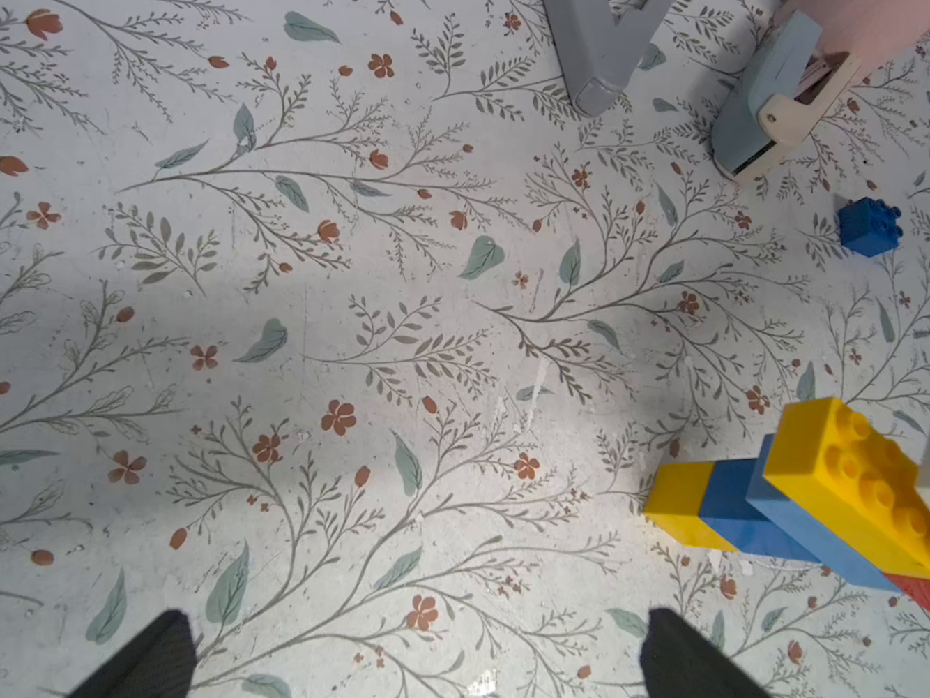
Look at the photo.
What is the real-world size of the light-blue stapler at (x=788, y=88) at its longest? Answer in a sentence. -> The overall length of the light-blue stapler at (x=788, y=88) works out to 10.8cm.
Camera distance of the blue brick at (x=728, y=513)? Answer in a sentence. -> From the look of it, the blue brick at (x=728, y=513) is 22.3cm from the camera.
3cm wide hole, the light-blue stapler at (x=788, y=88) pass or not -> No.
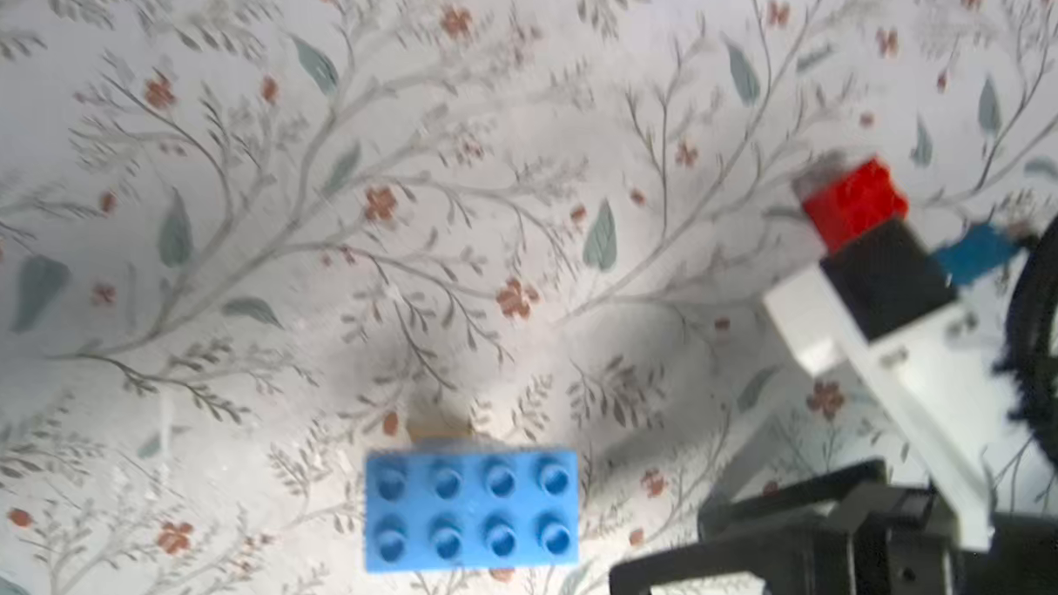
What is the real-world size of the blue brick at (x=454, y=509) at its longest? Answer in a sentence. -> The overall length of the blue brick at (x=454, y=509) works out to 6.2cm.
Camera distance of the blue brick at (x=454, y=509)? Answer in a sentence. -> From the look of it, the blue brick at (x=454, y=509) is 16.8cm from the camera.
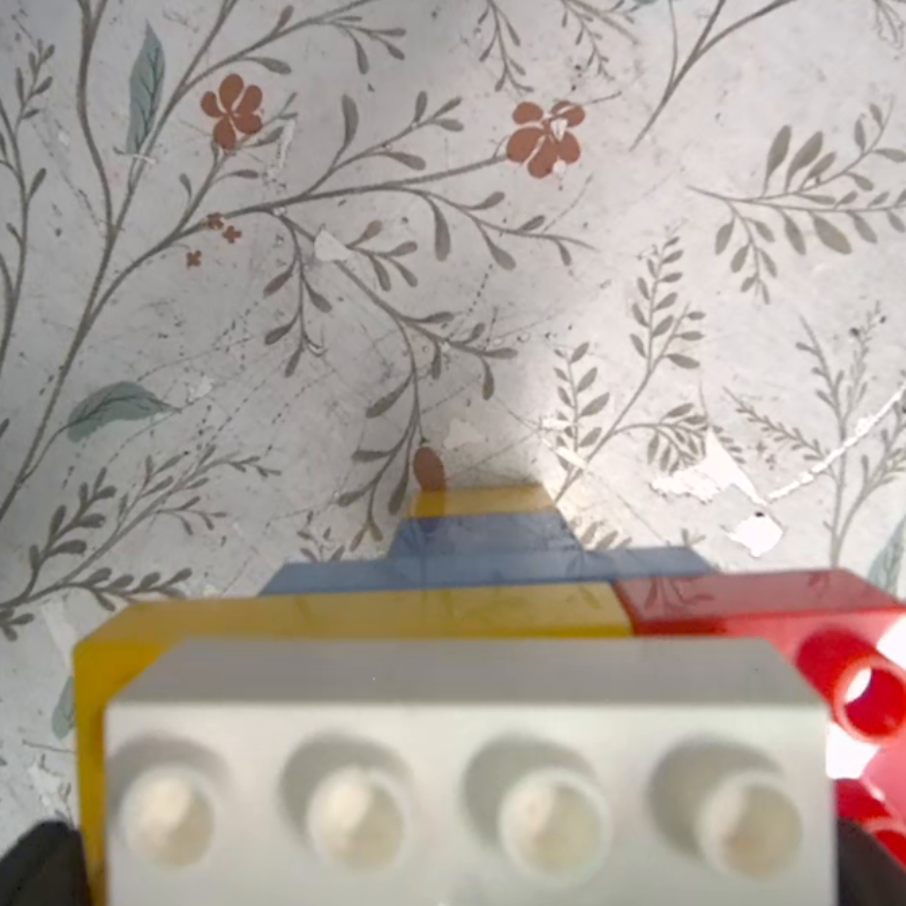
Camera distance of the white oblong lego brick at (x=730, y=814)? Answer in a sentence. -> From the look of it, the white oblong lego brick at (x=730, y=814) is 7.5cm from the camera.
